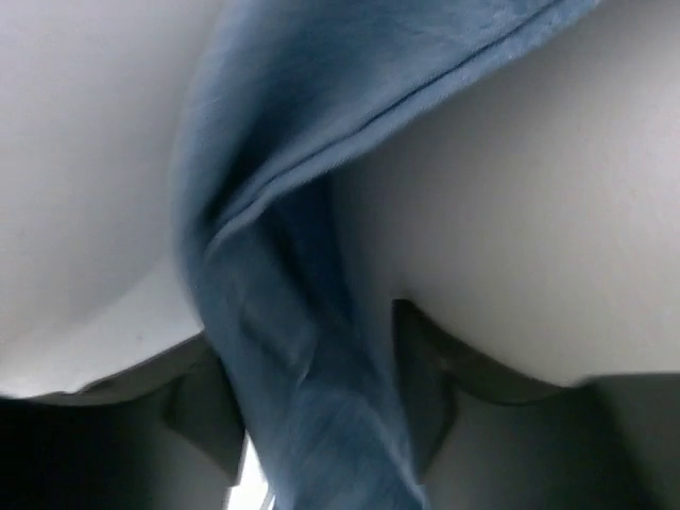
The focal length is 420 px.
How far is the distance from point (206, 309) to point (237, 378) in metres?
0.021

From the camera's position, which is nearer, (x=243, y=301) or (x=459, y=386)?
(x=459, y=386)

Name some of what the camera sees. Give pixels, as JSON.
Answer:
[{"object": "pillow", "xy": [531, 213]}]

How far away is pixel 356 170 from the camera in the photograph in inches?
5.32

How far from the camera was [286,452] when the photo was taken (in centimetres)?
12.2

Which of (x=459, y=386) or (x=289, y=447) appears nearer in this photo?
(x=459, y=386)

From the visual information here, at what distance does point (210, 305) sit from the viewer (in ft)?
0.369

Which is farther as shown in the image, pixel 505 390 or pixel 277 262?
pixel 277 262

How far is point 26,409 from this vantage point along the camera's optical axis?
0.139 ft

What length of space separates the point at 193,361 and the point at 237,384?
28 mm

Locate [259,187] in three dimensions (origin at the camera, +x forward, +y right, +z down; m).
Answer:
(0.110, -0.022, -0.018)

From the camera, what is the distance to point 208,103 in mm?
101

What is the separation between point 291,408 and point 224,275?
44 millimetres

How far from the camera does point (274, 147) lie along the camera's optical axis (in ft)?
0.359

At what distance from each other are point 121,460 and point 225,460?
0.169 feet

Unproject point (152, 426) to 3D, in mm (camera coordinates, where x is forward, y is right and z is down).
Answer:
(66, -30, 27)

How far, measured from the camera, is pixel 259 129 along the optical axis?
0.350 feet

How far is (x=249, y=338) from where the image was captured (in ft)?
0.388
